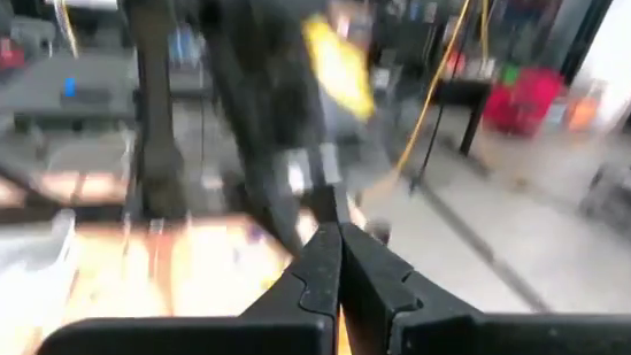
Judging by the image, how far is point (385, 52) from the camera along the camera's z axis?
7.443 feet

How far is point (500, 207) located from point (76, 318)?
2.744m

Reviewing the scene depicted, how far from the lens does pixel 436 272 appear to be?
197.7 cm

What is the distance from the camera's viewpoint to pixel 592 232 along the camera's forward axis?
2.578 m

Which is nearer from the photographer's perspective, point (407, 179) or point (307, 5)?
point (307, 5)

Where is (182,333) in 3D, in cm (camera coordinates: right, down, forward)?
(-1.2, 1.4, 3.4)

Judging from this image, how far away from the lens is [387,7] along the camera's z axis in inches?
84.96

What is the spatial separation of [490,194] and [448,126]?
1332 mm

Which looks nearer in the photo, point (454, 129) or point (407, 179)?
point (407, 179)

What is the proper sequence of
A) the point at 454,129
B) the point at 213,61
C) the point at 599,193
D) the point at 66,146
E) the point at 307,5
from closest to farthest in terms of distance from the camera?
1. the point at 307,5
2. the point at 213,61
3. the point at 66,146
4. the point at 599,193
5. the point at 454,129

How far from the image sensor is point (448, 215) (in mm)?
2491

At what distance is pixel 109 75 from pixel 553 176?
3509 mm

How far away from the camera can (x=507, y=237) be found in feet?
7.802

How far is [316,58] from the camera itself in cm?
23.5

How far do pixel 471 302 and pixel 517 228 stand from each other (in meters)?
0.924

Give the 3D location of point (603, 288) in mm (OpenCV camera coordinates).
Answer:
(1594, 617, 2078)

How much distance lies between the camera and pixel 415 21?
87.24 inches

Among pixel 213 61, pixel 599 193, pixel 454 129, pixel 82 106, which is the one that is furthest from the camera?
pixel 454 129

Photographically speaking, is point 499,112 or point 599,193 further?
point 499,112

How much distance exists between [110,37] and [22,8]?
0.639 meters

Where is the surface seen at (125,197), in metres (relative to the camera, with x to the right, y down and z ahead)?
(-0.373, 0.038, 0.719)

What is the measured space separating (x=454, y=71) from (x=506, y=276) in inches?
55.36

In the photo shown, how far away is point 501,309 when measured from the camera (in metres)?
1.815
